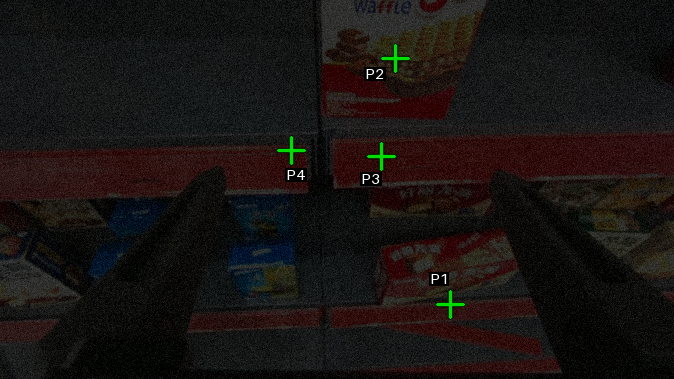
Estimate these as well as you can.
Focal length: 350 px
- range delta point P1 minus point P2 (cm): 36.8
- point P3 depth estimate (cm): 26.7
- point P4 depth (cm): 25.9
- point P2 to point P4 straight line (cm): 9.8
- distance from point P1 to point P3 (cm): 43.1
